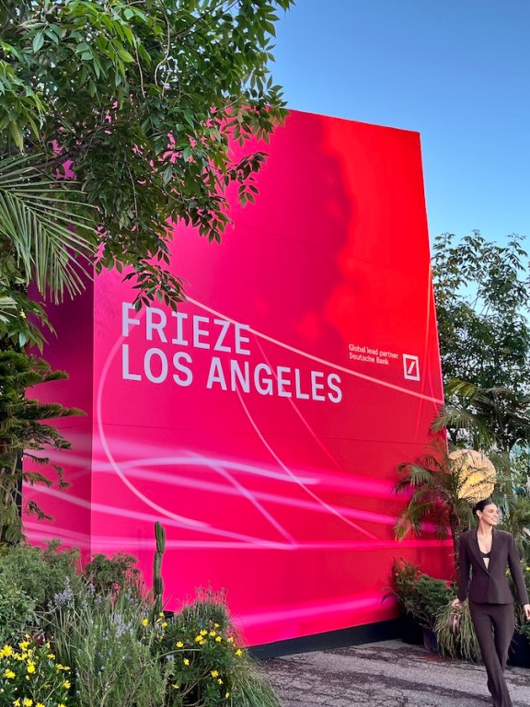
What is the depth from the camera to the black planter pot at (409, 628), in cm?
825.0
